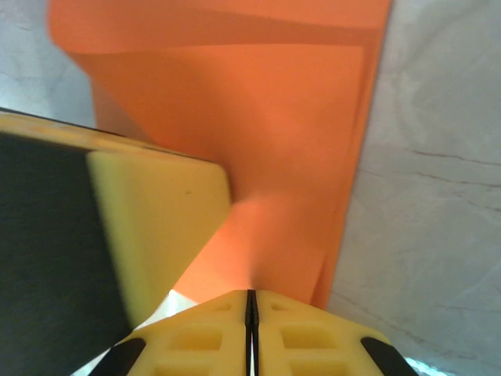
What offset, measured in the gripper's frame, separates the fingertips from the orange paper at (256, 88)?
a: right: 1 mm / up: 62 mm / forward: 8 mm
b: right: 1 mm / down: 62 mm / forward: 8 mm
a: right: 1 mm / up: 62 mm / forward: 8 mm
